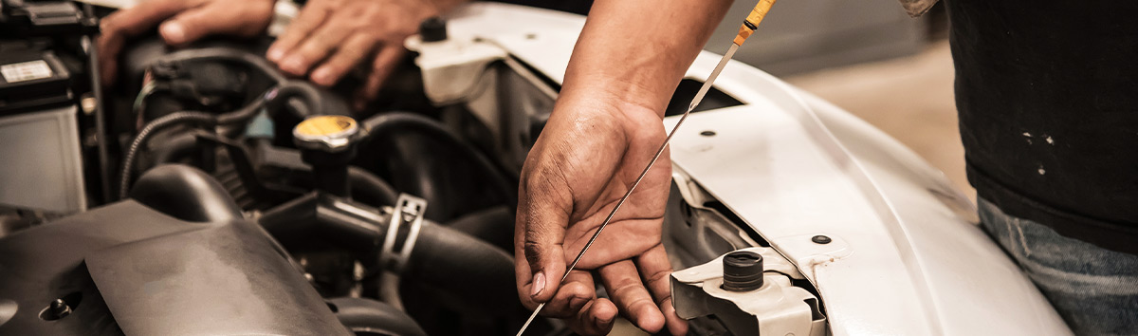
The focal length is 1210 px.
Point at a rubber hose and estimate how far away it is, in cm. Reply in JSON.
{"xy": [448, 137], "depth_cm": 94.9}
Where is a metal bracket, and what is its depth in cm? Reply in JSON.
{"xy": [398, 218], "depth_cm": 79.1}
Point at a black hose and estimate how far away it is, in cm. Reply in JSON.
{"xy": [186, 119], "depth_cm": 95.8}
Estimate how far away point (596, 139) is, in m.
0.738
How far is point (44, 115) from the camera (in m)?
0.866
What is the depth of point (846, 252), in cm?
65.1
